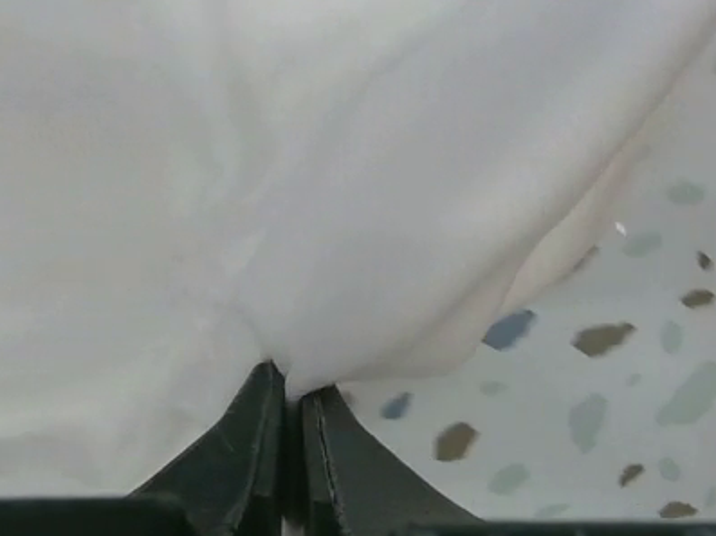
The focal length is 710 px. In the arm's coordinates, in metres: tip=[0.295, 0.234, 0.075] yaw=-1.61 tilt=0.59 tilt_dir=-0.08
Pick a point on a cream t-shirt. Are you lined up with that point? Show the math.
Cream t-shirt: pixel (69, 125)
Where the gripper would land: (289, 312)
Error right in the picture ≈ -0.060 m
Error up in the picture ≈ 0.050 m
Picture right, in the arm's axes = (cos(yaw), sin(yaw)) = (cos(-1.61), sin(-1.61)) = (-0.039, -0.999)
Picture up, in the arm's axes = (-sin(yaw), cos(yaw)) = (0.999, -0.039)
Move = error right × picture right + error up × picture up = -0.060 × (-0.039, -0.999) + 0.050 × (0.999, -0.039) = (0.052, 0.058) m
Target = tip + move = (0.295, 0.234) + (0.052, 0.058) = (0.347, 0.292) m
Length of the move = √(0.052² + 0.058²) = 0.078 m
Lined up (within 0.02 m)? 0.078 ≥ 0.02, so no
